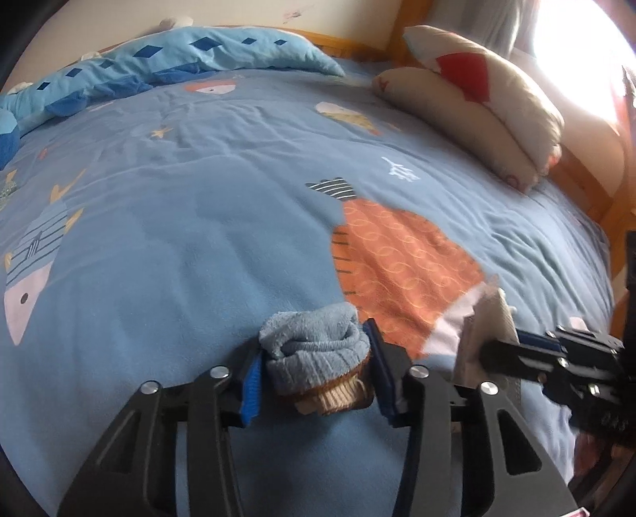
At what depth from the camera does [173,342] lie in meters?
0.11

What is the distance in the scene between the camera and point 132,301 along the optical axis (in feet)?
0.37

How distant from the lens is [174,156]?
0.22 metres

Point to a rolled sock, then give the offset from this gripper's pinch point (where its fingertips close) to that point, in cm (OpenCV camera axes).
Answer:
[310, 342], offset (-0.3, -0.6, -4.0)

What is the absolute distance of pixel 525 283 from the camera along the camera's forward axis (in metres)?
0.19

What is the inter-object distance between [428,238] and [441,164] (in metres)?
0.24

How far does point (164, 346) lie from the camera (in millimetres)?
104

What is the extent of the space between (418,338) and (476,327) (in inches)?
1.60

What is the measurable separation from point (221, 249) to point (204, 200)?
0.194 ft

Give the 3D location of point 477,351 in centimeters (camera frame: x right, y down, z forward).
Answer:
(8.5, 4.6, 10.6)

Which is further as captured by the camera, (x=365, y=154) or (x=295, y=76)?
(x=295, y=76)

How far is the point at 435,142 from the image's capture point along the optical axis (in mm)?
439

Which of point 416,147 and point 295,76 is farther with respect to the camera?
point 295,76

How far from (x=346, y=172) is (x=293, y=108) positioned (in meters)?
0.24

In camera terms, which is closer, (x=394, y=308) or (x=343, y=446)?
(x=343, y=446)

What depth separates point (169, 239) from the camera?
5.81 inches

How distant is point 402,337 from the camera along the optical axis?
141 mm

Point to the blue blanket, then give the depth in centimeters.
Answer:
(199, 259), 14.3 centimeters

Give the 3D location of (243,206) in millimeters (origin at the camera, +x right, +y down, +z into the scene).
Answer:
(-59, -47, 182)
